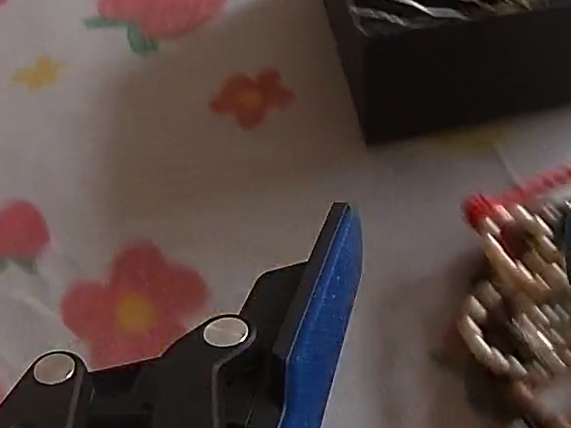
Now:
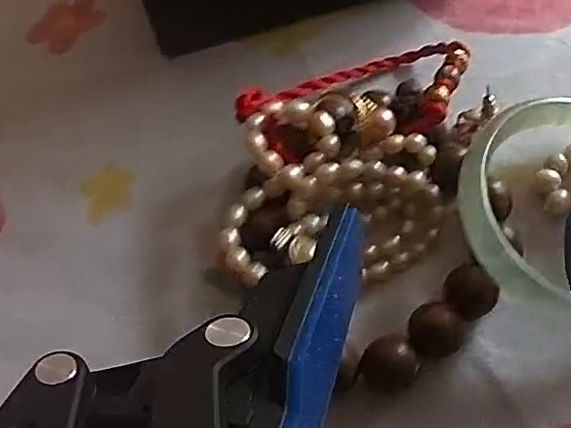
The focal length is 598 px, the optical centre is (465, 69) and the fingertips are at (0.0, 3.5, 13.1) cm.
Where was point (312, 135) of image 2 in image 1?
[529, 237]
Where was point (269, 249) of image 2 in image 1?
[506, 336]
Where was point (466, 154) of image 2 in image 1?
out of view
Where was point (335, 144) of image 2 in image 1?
[553, 249]
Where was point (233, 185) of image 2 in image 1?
[456, 279]
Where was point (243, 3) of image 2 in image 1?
[451, 107]
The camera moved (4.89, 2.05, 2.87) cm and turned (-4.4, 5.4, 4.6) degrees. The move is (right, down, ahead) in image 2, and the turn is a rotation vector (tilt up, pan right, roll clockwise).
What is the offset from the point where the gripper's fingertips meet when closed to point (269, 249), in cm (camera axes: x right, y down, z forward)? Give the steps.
Match in image 1: (506, 336)
Lens distortion: too large to triangulate
Depth by eye ≈ 13.4 cm
Right of the camera ≈ -4.7 cm
Down from the camera ≈ 4.3 cm
Offset = (right, down, depth) − fingertips = (-4.7, 4.3, 13.4) − (0.0, 3.5, 13.1) = (-4.7, 0.8, 0.3) cm
Between the fingers? maybe
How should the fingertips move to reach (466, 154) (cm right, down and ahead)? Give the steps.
Match in image 1: out of view, so can't triangulate
Depth by eye ≈ 15.3 cm
Right of the camera = (x − centre x) × depth / focal length = (466 − 465) × 15.3 / 598 = 0.0 cm
Down from the camera = (y − centre y) × depth / focal length = (154 − 69) × 15.3 / 598 = 2.2 cm
Offset = (right, down, depth) − fingertips = (0.0, 2.2, 15.3) − (0.0, 3.5, 13.1) = (0.0, -1.3, 2.2) cm
Between the fingers? no
